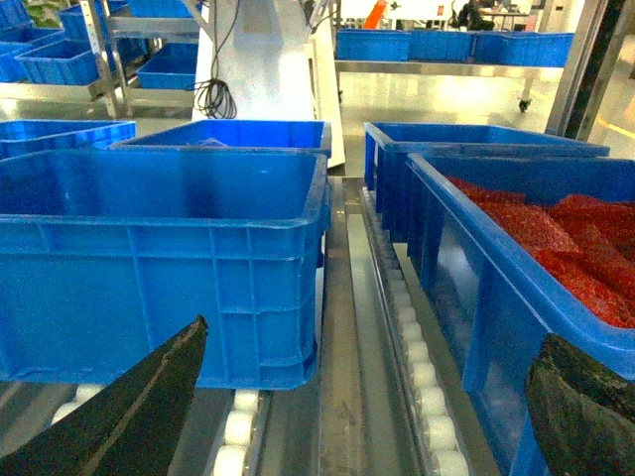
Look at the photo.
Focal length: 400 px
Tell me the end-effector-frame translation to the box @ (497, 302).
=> 11.9 cm right, 11.7 cm down, 16.2 cm forward
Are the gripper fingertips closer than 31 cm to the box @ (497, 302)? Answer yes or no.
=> yes
